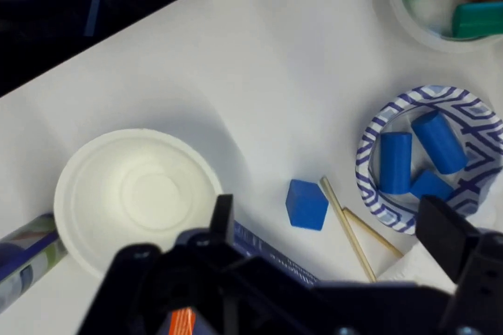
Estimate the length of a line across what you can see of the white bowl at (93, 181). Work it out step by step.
Physical span ≈ 14.8 cm
Edges: (57, 227), (204, 159)
Span in pixels = √((204 − 57)² + (227 − 159)²) = 162 px
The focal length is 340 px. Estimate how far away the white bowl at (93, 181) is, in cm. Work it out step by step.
Depth = focal length × physical span ÷ span in pixels = 340 × 14.8 ÷ 162 = 31.1 cm
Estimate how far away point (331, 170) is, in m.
0.370
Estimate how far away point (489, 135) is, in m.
0.340
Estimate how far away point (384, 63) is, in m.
0.346
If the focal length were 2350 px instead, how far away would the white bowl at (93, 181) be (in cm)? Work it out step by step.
Depth = focal length × physical span ÷ span in pixels = 2350 × 14.8 ÷ 162 = 214.7 cm
